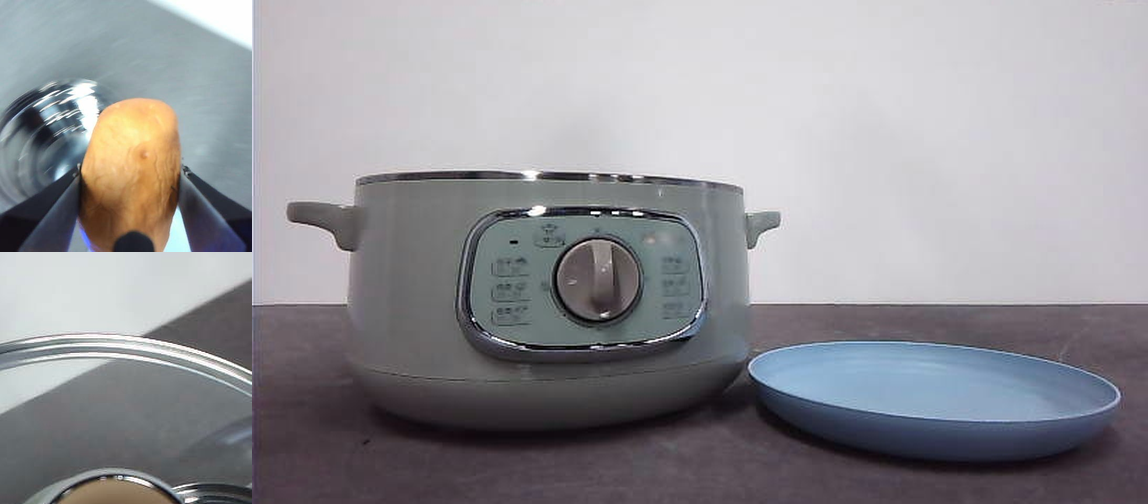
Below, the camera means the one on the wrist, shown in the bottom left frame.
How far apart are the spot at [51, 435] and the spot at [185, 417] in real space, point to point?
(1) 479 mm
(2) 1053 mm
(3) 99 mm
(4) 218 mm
(4)
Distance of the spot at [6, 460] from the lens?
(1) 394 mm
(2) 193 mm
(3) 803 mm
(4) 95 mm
(3)
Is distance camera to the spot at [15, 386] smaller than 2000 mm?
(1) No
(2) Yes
(2)
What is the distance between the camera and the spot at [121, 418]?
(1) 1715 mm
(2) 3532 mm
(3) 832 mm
(3)
